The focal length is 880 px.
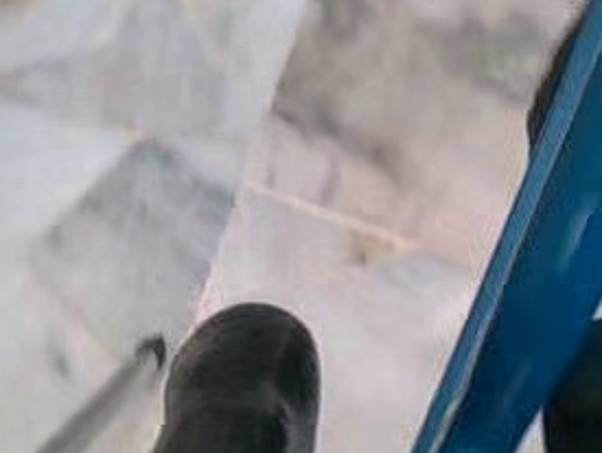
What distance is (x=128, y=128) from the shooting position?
1.020 meters

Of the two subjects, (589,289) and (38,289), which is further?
(38,289)

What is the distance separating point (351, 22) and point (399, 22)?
5.5 centimetres

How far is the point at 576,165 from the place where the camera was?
0.269 ft

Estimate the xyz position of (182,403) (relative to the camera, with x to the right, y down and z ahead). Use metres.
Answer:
(-0.011, 0.017, 0.081)

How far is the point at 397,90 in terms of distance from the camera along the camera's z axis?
3.164 feet

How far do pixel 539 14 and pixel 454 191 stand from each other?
0.741 ft

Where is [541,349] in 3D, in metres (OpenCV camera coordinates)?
(0.023, 0.012, 0.082)

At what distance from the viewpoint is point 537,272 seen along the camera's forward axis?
8.3 centimetres

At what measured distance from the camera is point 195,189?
0.966 m

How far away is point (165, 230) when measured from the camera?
95.3 cm

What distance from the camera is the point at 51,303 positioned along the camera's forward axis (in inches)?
37.17

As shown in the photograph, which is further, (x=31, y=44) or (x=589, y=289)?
(x=31, y=44)

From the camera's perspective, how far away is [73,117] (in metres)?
1.042

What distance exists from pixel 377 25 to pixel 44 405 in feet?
1.792

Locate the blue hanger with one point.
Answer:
(539,309)

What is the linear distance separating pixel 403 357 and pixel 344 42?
37.5 cm

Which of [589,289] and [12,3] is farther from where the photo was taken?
[12,3]
